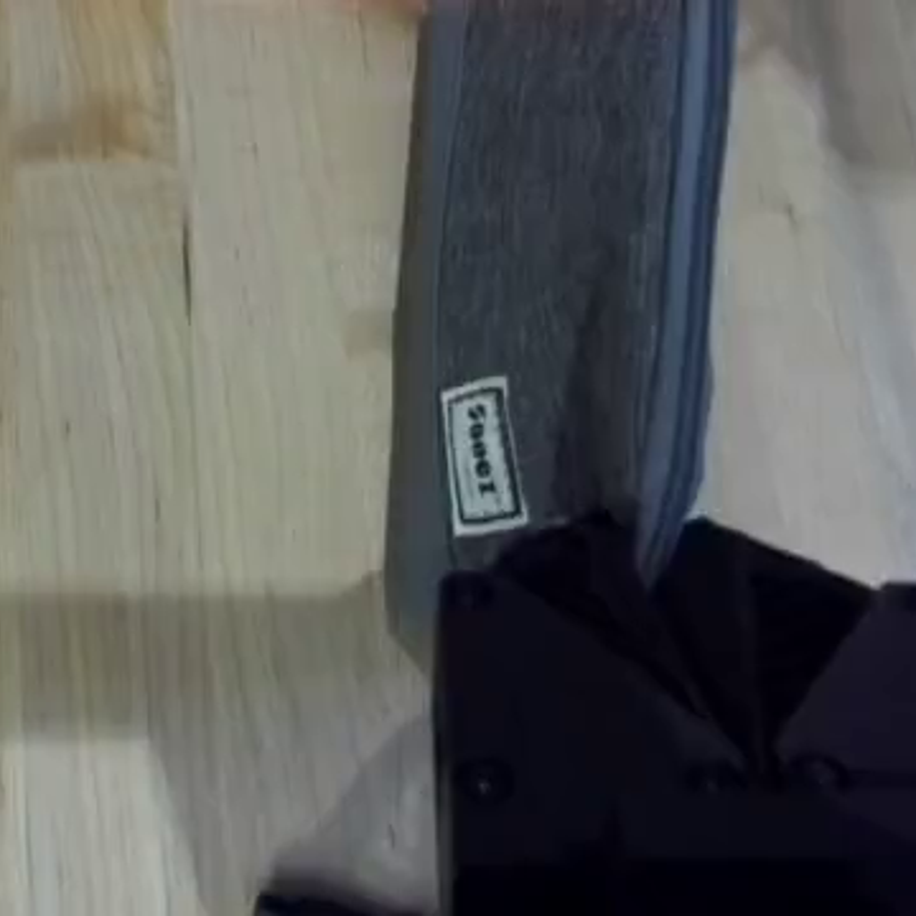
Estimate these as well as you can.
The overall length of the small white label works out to 3.7 centimeters.
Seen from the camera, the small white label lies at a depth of 23.1 centimeters.
